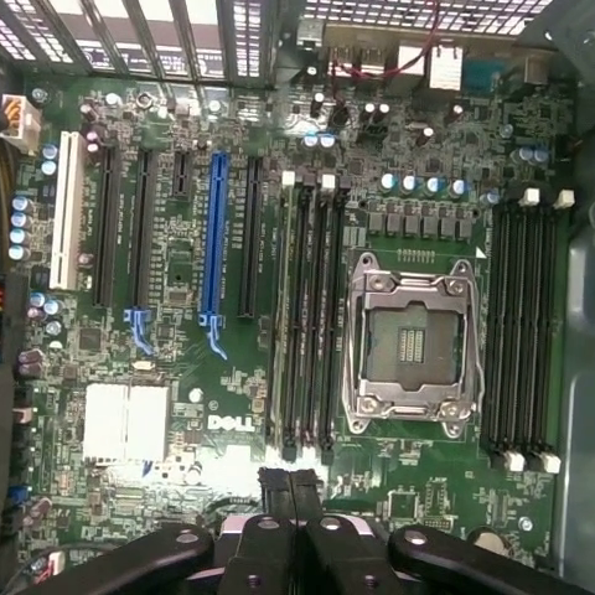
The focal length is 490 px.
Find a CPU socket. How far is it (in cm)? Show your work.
Position in the image: (410, 337)
Edge pixels: (411, 419), (416, 273)
Span in pixels = sqrt((416 - 411)**2 + (419 - 273)**2) = 146 px
Real span ~ 8.3 cm
Depth = focal length * real span / span in pixels = 490 * 8.3 / 146 = 27.9 cm
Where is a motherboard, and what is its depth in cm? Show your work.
Position in the image: (300, 275)
Edge pixels: (28, 311), (561, 324)
Span in pixels = sqrt((561 - 28)**2 + (324 - 311)**2) = 533 px
Real span ~ 30.3 cm
Depth = focal length * real span / span in pixels = 490 * 30.3 / 533 = 27.9 cm
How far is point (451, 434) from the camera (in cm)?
28.1
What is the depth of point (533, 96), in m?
0.287
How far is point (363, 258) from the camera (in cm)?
28.1
